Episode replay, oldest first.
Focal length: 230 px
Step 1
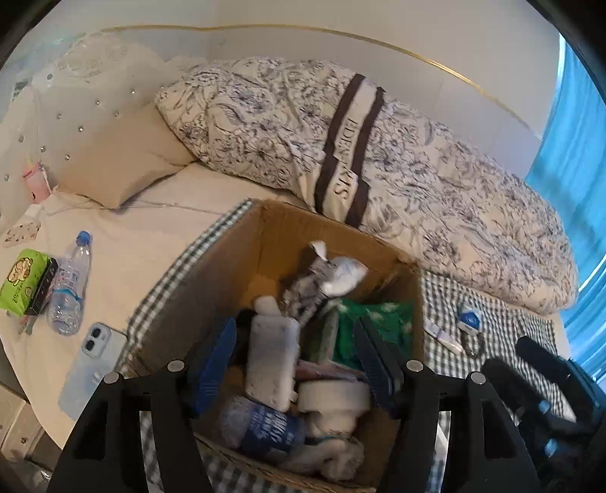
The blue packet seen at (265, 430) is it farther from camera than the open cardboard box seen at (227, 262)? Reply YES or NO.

NO

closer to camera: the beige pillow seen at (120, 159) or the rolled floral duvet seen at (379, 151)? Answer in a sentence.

For the beige pillow seen at (120, 159) versus the rolled floral duvet seen at (379, 151), closer to the camera is the beige pillow.

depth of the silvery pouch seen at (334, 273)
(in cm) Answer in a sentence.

The photo places the silvery pouch seen at (334, 273) at a depth of 25.8 cm.

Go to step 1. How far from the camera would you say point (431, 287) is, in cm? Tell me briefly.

The depth of point (431, 287) is 45.4 cm.

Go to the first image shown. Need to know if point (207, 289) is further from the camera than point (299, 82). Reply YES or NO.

NO

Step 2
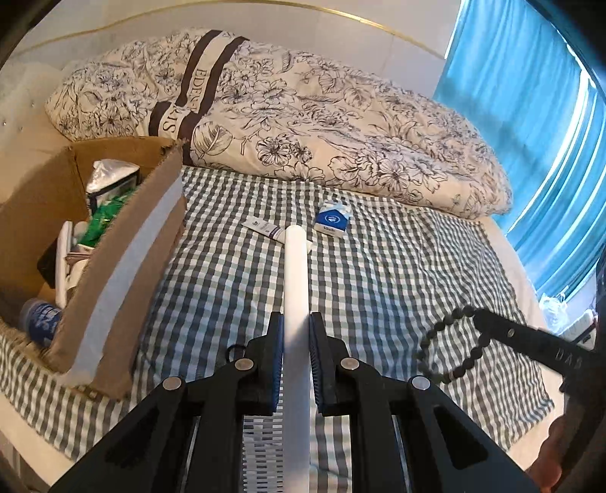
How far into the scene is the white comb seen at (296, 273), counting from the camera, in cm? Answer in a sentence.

From the viewpoint of this photo, the white comb seen at (296, 273) is 12.2 cm away.

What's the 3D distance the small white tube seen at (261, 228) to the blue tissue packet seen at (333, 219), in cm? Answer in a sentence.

The distance separating the small white tube seen at (261, 228) and the blue tissue packet seen at (333, 219) is roughly 12.2 cm.

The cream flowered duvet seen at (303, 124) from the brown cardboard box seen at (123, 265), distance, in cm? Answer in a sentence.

Between the cream flowered duvet seen at (303, 124) and the brown cardboard box seen at (123, 265), the distance is 50.6 cm.

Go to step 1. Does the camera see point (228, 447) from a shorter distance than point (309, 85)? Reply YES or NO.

YES

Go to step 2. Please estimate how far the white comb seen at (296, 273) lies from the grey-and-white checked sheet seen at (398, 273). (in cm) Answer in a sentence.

Going straight from the white comb seen at (296, 273) to the grey-and-white checked sheet seen at (398, 273) covers 28.8 cm.

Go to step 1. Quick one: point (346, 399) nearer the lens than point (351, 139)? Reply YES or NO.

YES

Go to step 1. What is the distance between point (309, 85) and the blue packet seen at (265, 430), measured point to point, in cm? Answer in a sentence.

In the real scene, point (309, 85) and the blue packet seen at (265, 430) are separated by 82.6 cm, point to point.

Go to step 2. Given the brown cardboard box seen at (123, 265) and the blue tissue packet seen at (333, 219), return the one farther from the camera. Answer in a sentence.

In terms of distance to the camera, between the brown cardboard box seen at (123, 265) and the blue tissue packet seen at (333, 219) the larger belongs to the blue tissue packet.

